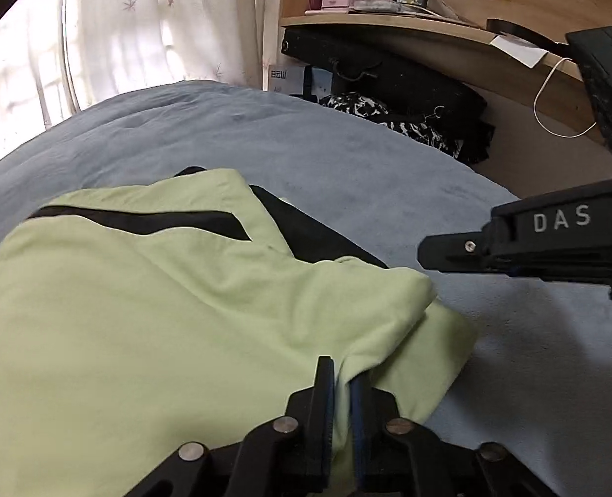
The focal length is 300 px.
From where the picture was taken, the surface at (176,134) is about 48 cm away.
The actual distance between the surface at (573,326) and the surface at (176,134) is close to 61 cm.
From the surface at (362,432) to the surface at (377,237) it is 21 cm.
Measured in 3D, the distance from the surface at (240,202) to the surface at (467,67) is 91 cm.
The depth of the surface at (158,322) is 17 cm.
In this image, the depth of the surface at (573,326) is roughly 17 cm.
